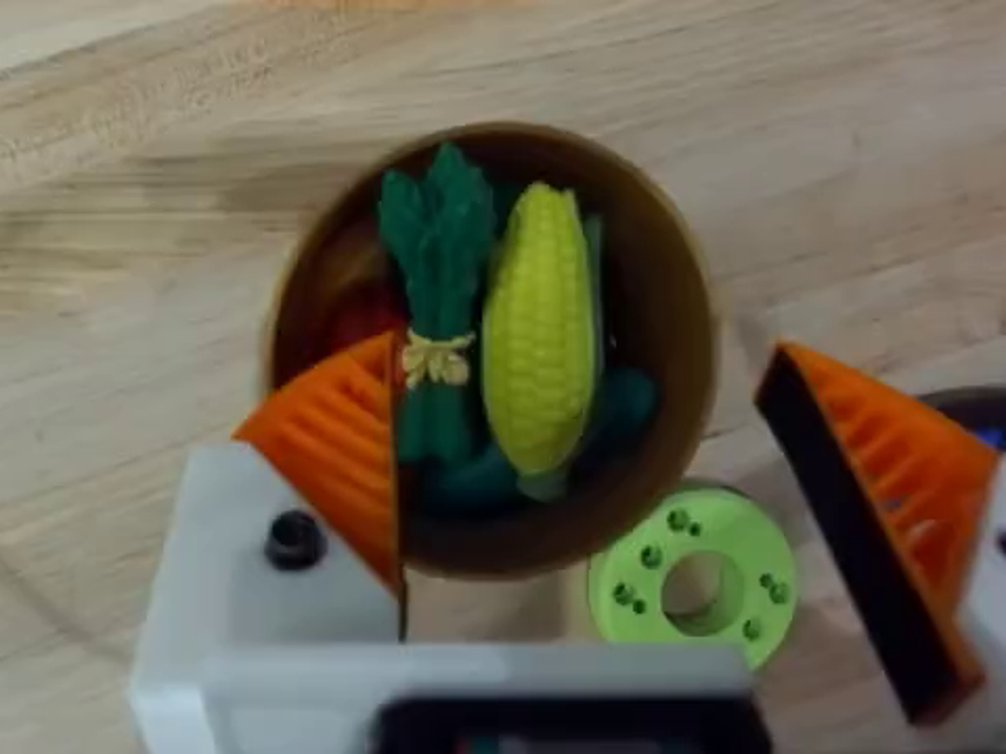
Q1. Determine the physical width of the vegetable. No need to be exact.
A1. For the vegetable, the width is 4 cm.

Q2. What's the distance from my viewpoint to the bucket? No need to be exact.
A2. The bucket sits 26 cm from the camera.

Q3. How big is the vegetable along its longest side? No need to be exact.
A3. Lengthwise, the vegetable comes in at around 11 cm.

